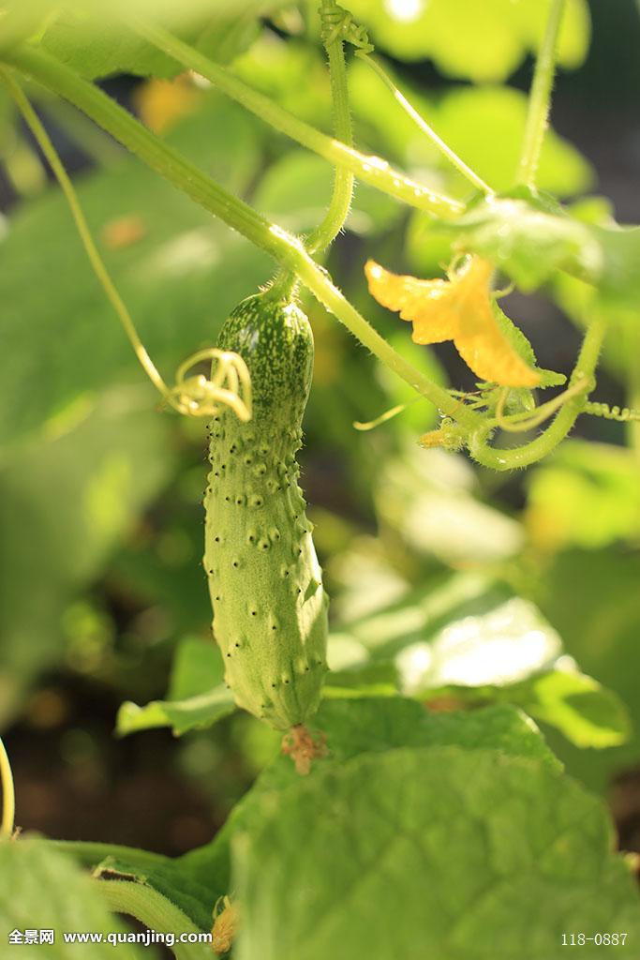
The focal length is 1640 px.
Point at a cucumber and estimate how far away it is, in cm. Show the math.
Pixel: (265, 525)
Edge pixels: (261, 294), (276, 728)
Size in the image = √((276 - 261)² + (728 - 294)²) = 434 px
Actual size ≈ 11.5 cm
Depth = focal length × actual size / size in the image = 1640 × 11.5 / 434 = 43.5 cm
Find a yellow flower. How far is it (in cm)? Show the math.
Pixel: (454, 318)
Edge pixels: (370, 261), (539, 379)
Size in the image = √((539 - 370)² + (379 - 261)²) = 206 px
Actual size ≈ 4.8 cm
Depth = focal length × actual size / size in the image = 1640 × 4.8 / 206 = 38.2 cm
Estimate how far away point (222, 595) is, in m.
0.438
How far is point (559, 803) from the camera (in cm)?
38.1
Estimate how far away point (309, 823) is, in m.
0.365
